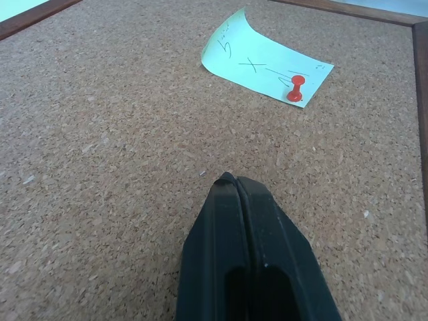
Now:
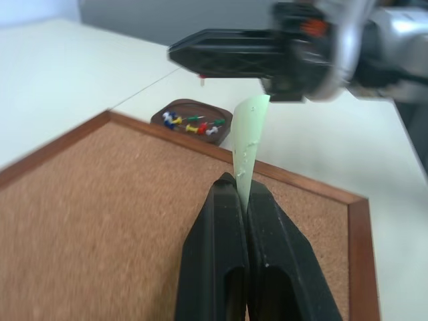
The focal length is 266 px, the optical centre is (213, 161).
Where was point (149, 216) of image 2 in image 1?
[188, 38]
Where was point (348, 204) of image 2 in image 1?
[413, 25]
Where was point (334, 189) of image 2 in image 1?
[396, 13]
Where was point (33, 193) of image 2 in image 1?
[65, 26]
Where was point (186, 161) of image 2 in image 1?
[222, 0]
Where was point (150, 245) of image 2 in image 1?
[193, 56]
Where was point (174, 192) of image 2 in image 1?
[212, 21]
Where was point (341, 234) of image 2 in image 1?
[405, 48]
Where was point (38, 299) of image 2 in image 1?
[89, 92]
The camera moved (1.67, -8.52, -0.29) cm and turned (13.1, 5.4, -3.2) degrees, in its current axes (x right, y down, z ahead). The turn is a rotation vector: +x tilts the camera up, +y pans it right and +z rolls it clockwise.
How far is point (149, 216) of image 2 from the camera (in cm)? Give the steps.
In image 1: (188, 38)
Lens distortion: small
Without the rotation = (188, 38) rotated by (-13.1, -5.4, 3.2) degrees = (170, 103)
Disparity in y = 103 - 216 = -113 px
Pixels from centre = 103 - 161 = -58 px
Depth = (focal length * move down - pixels from centre * move ahead) / disparity = (266 * (-8.52) - (-58) * (-0.29)) / (-113) = (-2266.32 - 16.82) / (-113) = -2283.14 / (-113) = 20.2 cm
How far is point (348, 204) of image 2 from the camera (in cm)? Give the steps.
In image 1: (413, 25)
Lens distortion: small
Without the rotation = (413, 25) rotated by (-13.1, -5.4, 3.2) degrees = (368, 109)
Disparity in y = 109 - 204 = -95 px
Pixels from centre = 109 - 161 = -52 px
Depth = (focal length * move down - pixels from centre * move ahead) / disparity = (266 * (-8.52) - (-52) * (-0.29)) / (-95) = (-2266.32 - 15.08) / (-95) = -2281.4 / (-95) = 24.0 cm
